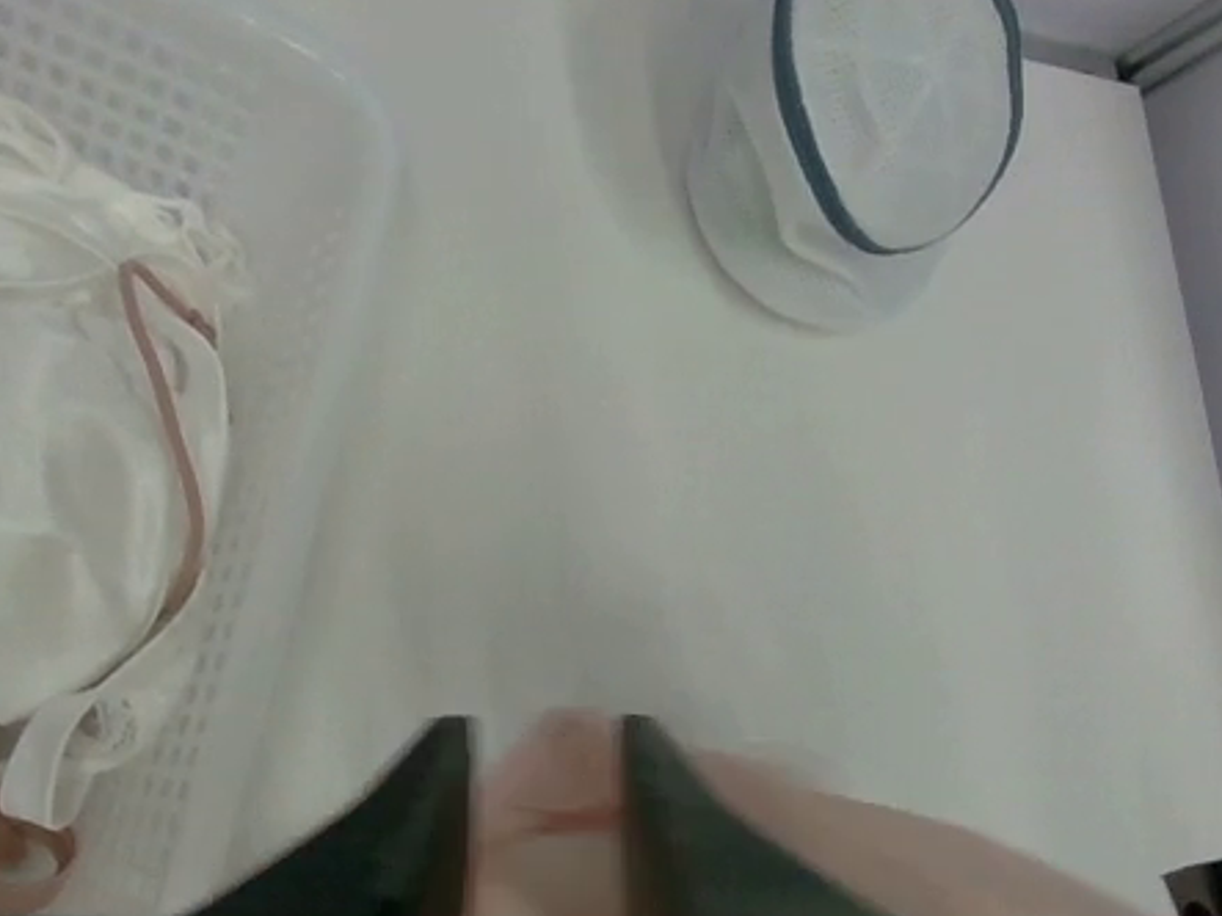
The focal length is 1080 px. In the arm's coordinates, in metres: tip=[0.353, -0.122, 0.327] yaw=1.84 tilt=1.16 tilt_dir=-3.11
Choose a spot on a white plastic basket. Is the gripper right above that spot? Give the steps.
White plastic basket: at (180, 86)
Where the gripper would land: (232, 807)
Gap right in the picture ≈ -0.032 m
Gap up in the picture ≈ 0.257 m
Picture right, in the arm's axes = (cos(yaw), sin(yaw)) = (cos(1.84), sin(1.84)) = (-0.266, 0.964)
Picture up, in the arm's axes = (-sin(yaw), cos(yaw)) = (-0.964, -0.266)
Move = gap right × picture right + gap up × picture up = -0.032 × (-0.266, 0.964) + 0.257 × (-0.964, -0.266) = (-0.239, -0.099) m
Goal = tip + move = (0.353, -0.122) + (-0.239, -0.099) = (0.114, -0.221) m
Distance to move = √((-0.239)² + (-0.099)²) = 0.259 m
Lined up (within 0.02 m)? 0.259 ≥ 0.02, so no
